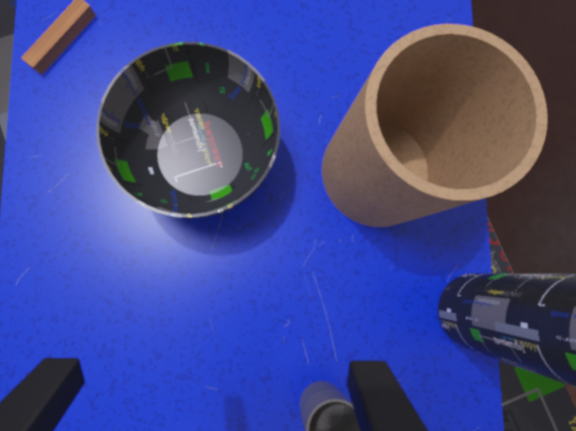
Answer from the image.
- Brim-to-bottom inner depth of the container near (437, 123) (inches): 4 inches
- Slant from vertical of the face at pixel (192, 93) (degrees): 39°
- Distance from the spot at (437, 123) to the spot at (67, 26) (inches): 10 inches
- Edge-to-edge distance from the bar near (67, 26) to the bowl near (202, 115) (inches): 3 inches
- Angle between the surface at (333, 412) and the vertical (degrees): 90°
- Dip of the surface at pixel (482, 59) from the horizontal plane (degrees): 90°
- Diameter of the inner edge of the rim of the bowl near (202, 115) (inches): 4 inches
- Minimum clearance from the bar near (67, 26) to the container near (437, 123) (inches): 8 inches
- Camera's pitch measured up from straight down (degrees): 12°
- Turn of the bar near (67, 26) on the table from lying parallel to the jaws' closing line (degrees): 53°
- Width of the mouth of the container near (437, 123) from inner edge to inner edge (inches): 3 inches
